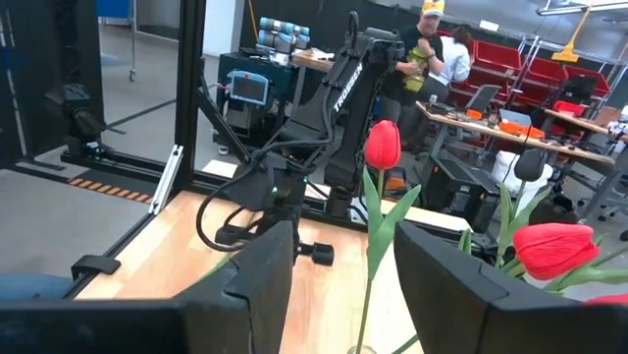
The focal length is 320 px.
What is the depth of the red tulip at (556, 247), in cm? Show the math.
Physical span ≈ 3.3 cm
Edge pixels: (548, 223), (565, 272)
Span in pixels = √((565 − 548)² + (272 − 223)²) = 52 px
Distance from the camera = focal length × physical span ÷ span in pixels = 320 × 3.3 ÷ 52 = 20.3 cm
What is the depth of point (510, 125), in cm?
302.7
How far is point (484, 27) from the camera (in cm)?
383.0
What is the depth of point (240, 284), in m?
0.062
